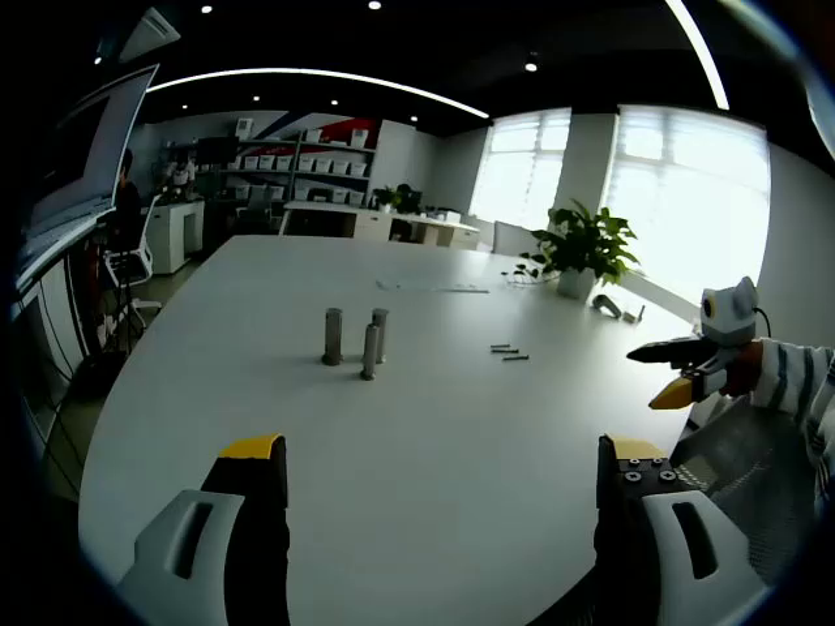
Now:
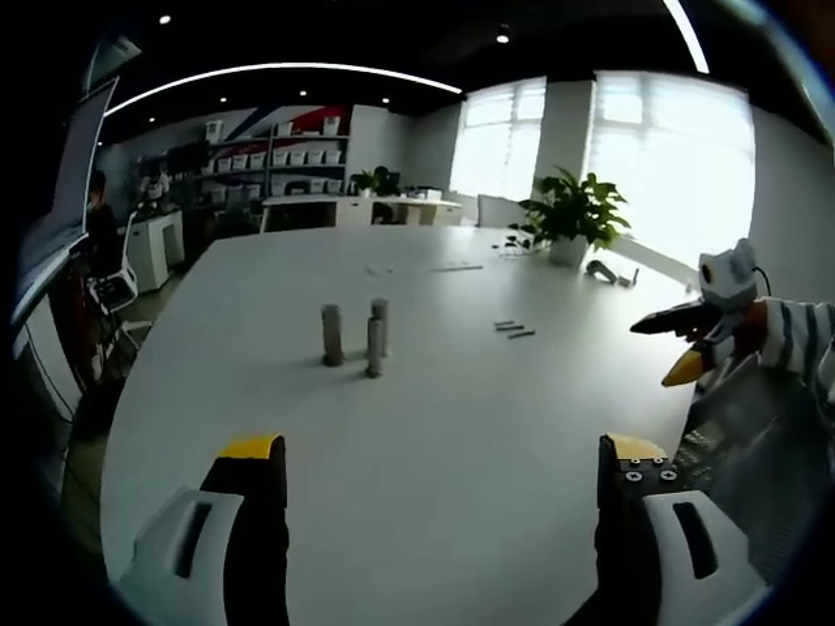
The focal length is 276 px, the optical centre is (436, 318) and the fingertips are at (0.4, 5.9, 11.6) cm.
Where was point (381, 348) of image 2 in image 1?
[377, 353]
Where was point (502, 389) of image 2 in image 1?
[492, 409]
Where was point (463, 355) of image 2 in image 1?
[458, 373]
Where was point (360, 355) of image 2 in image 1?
[357, 358]
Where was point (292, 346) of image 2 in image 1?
[295, 344]
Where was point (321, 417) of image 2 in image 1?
[314, 415]
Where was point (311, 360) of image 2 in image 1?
[310, 358]
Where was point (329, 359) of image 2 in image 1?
[328, 358]
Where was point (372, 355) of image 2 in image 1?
[367, 359]
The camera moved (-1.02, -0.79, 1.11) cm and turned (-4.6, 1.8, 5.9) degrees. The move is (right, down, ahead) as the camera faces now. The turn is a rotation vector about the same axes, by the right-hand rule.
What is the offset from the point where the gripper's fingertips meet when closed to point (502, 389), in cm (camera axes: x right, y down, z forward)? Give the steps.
Match in image 1: (492, 409)
Lens distortion: too large to triangulate
Depth by eye ≈ 28.7 cm
Right of the camera ≈ 7.3 cm
Down from the camera ≈ 7.7 cm
From the fingertips = (right, down, depth) − fingertips = (7.3, 7.7, 28.7) − (0.4, 5.9, 11.6) = (6.9, 1.8, 17.1) cm
Would closing now pinch that exact spot? no
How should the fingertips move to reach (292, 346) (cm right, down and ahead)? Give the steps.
Match in image 1: (295, 344)
Lens distortion: small
Corrected for the turn = (295, 344) rotated by (4.6, -1.8, -5.9) degrees = (287, 337)
Disparity in y = 337 − 346 = -9 px, too small to triangulate
Depth by eye ≈ 30.3 cm
Right of the camera ≈ -17.5 cm
Down from the camera ≈ 3.4 cm
From the fingertips = (right, down, depth) − fingertips = (-17.5, 3.4, 30.3) − (0.4, 5.9, 11.6) = (-17.9, -2.5, 18.7) cm
Would closing now pinch that exact spot? no
